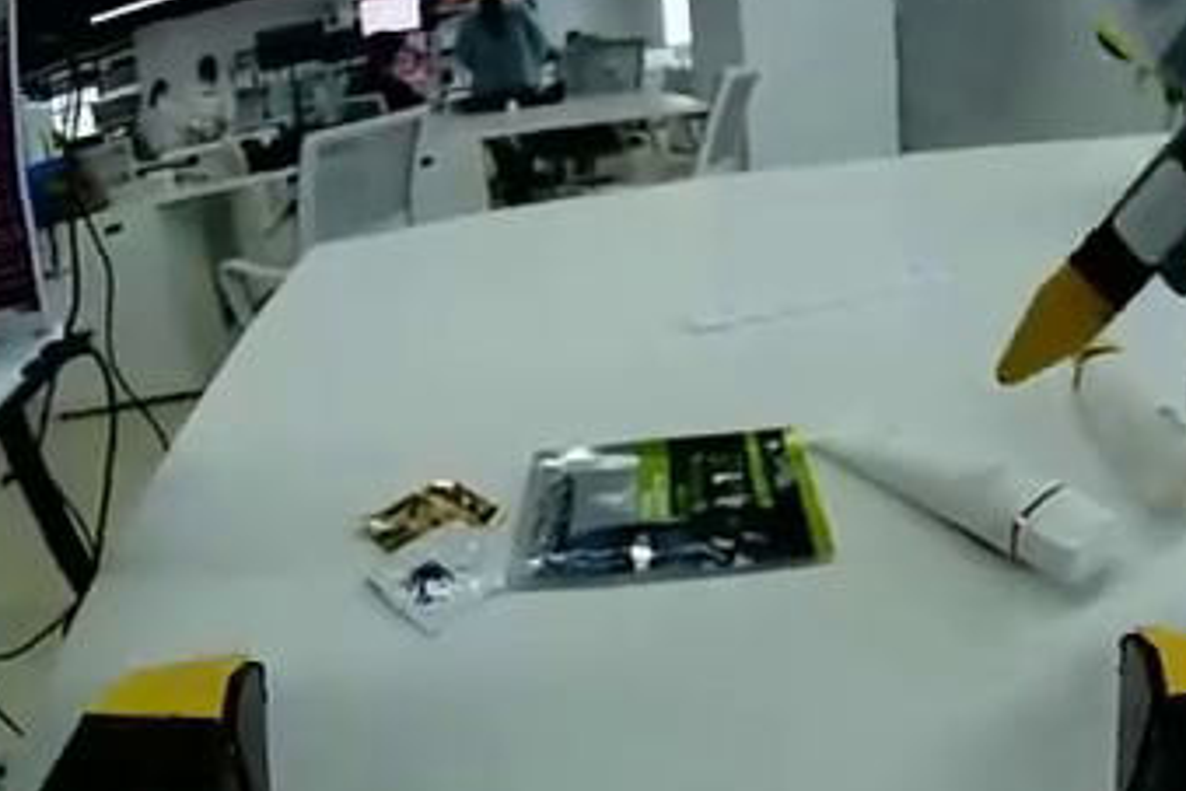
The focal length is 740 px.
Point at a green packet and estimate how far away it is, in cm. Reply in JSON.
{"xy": [690, 505], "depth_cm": 38.5}
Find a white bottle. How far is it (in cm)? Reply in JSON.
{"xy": [1149, 442], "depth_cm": 33.4}
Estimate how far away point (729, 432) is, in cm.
45.7
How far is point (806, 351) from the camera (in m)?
0.557
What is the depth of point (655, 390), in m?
0.520
